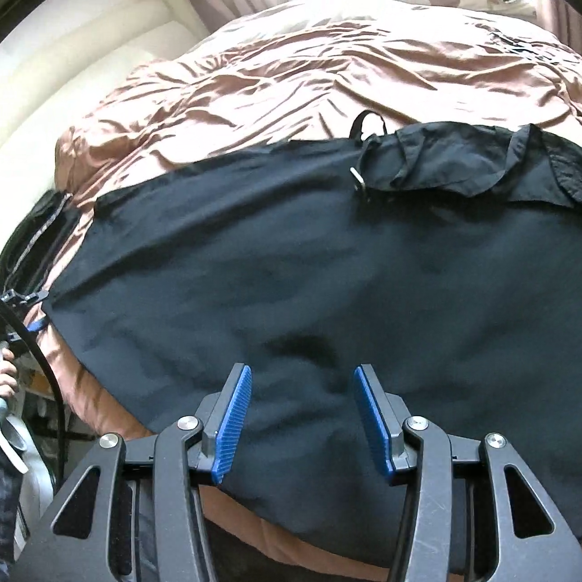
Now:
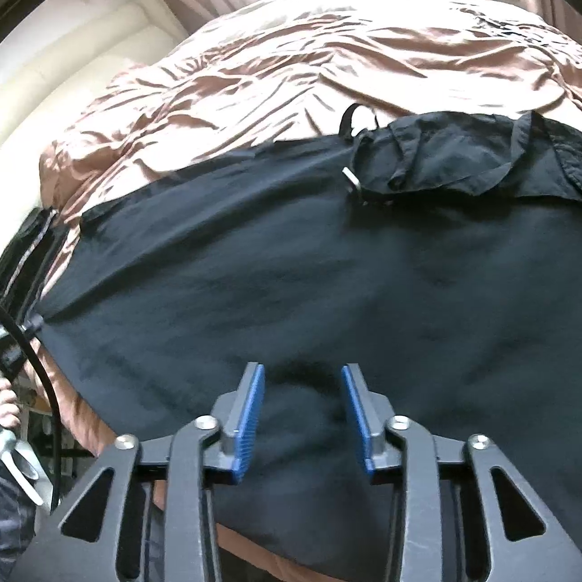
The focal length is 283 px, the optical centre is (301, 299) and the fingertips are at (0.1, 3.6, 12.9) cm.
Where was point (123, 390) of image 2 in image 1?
[127, 360]
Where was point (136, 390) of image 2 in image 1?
[141, 360]
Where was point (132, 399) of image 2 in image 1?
[136, 368]
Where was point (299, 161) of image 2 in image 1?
[310, 160]
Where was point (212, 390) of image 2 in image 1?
[216, 361]
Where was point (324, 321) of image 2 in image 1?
[325, 300]
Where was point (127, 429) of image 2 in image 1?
[130, 397]
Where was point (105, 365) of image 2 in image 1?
[111, 337]
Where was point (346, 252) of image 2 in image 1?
[349, 241]
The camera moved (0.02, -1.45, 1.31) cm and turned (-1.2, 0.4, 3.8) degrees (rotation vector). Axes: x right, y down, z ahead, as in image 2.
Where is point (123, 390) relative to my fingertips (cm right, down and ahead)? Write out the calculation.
Match in image 1: (127, 360)
Lens distortion: too large to triangulate
Estimated depth: about 16.6 cm
Right of the camera: about -12.8 cm
Down from the camera: about 6.6 cm
Offset = (right, down, depth) - fingertips = (-12.8, 6.6, 16.6) - (0.1, 3.6, 12.9) = (-12.9, 3.0, 3.7) cm
Is that point where the fingertips would close? no
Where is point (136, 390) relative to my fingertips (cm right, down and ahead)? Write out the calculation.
Match in image 1: (141, 360)
Lens distortion: too large to triangulate
Estimated depth: about 16.1 cm
Right of the camera: about -11.2 cm
Down from the camera: about 6.2 cm
Offset = (right, down, depth) - fingertips = (-11.2, 6.2, 16.1) - (0.1, 3.6, 12.9) = (-11.3, 2.6, 3.2) cm
Is that point where the fingertips would close? no
